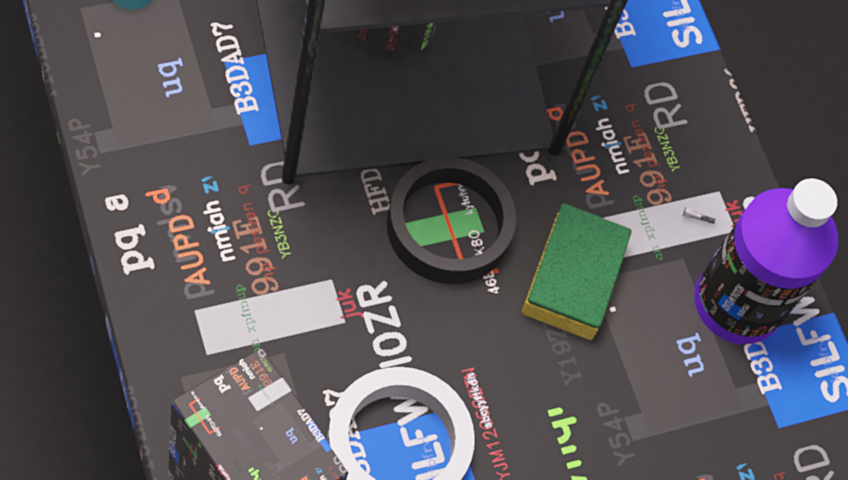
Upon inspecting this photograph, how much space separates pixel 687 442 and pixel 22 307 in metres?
0.917

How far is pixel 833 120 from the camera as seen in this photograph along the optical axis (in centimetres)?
222.1

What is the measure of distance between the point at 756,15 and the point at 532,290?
1.077 meters

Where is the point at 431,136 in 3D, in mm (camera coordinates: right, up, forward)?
(6, 80, 1377)

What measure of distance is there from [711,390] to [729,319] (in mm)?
55

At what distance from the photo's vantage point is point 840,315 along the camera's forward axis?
6.897 ft

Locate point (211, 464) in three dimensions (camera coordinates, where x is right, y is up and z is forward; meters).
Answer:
(-0.130, -0.137, 1.092)

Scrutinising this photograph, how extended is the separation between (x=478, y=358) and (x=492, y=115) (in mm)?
203

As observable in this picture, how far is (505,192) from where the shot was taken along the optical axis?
1.343m

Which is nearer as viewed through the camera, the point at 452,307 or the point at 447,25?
the point at 452,307

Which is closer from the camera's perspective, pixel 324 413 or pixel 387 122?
pixel 324 413

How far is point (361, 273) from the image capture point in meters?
1.324

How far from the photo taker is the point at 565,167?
1.388 metres

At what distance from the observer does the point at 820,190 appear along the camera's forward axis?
1.208m

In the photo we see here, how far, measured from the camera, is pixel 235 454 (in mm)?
1087

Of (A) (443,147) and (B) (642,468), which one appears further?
(A) (443,147)

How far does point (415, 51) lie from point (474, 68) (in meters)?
0.050

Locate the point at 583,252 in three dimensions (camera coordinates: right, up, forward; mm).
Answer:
(118, -9, 1326)

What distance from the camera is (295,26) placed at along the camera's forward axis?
4.603ft

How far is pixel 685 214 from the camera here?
1.378 metres

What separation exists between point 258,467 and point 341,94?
0.390 metres
